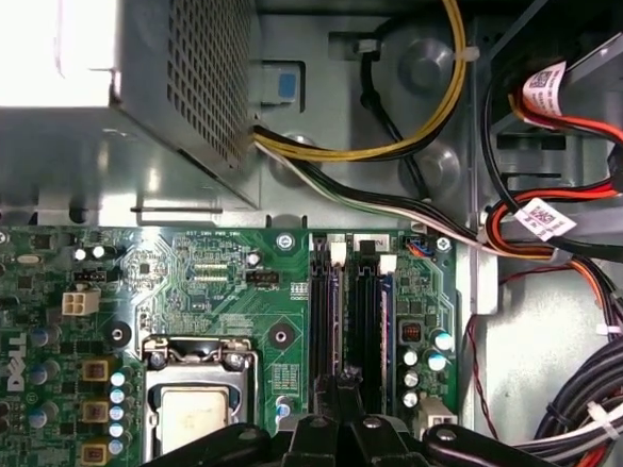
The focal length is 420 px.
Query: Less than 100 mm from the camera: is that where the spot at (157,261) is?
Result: No
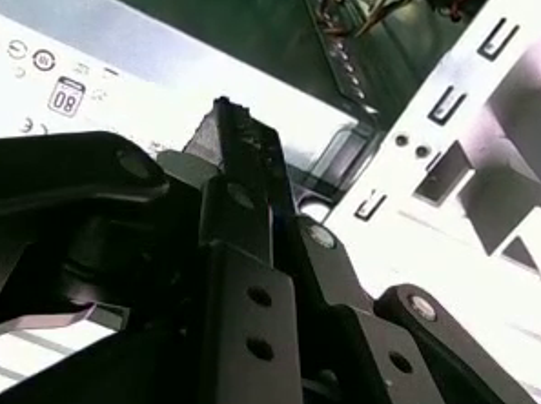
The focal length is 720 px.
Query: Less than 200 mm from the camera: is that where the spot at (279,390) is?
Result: Yes
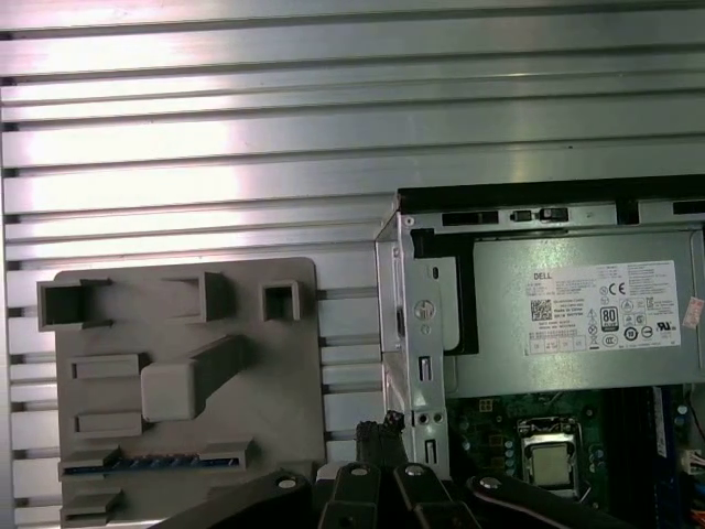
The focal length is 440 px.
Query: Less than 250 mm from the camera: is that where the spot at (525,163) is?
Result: No
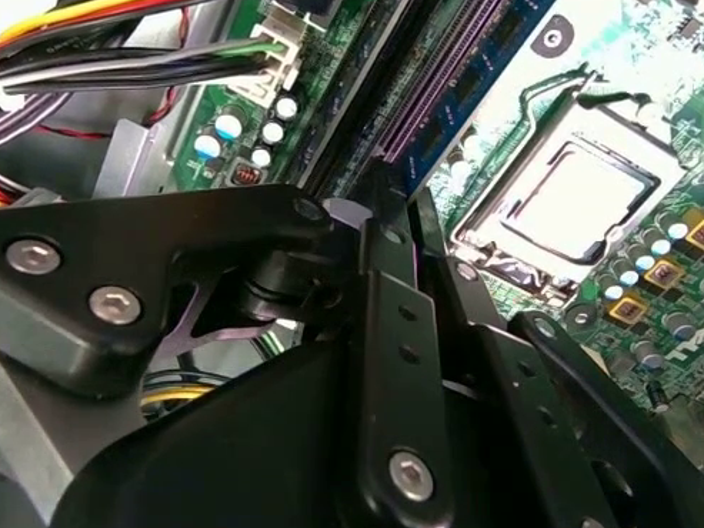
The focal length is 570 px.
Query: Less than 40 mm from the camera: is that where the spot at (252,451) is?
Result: No
